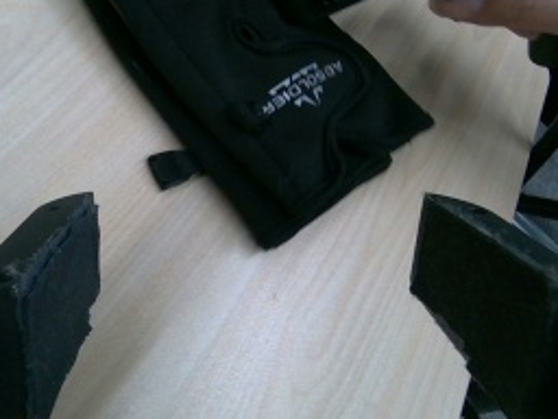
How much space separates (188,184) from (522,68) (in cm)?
27.0

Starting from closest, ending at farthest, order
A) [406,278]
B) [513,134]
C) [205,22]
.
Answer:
1. [205,22]
2. [406,278]
3. [513,134]

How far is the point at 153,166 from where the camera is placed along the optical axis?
6.63 inches

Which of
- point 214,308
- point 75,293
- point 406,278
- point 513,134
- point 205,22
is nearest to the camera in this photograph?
point 75,293

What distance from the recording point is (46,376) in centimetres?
7.2

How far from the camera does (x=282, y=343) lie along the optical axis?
0.575ft

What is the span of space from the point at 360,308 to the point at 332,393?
0.036 m

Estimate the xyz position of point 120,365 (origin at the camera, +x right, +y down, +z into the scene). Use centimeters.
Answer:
(-4.9, 4.9, 14.4)

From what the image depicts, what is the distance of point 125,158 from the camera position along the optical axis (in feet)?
0.548

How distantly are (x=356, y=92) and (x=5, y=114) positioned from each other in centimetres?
14.2

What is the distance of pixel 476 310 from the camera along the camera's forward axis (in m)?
0.089

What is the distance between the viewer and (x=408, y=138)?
0.232 meters

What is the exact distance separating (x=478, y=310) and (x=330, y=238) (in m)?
0.116

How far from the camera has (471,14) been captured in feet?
0.641

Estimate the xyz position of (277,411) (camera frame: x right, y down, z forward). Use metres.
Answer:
(-0.001, 0.069, 0.166)

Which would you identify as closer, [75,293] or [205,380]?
[75,293]

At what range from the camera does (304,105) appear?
0.197 m

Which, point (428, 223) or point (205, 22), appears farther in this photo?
point (205, 22)

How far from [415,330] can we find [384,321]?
0.65 inches

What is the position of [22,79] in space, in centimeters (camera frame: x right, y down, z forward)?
(-9.1, -4.6, 15.6)

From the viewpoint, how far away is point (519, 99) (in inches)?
12.75

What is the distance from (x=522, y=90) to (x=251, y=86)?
221mm
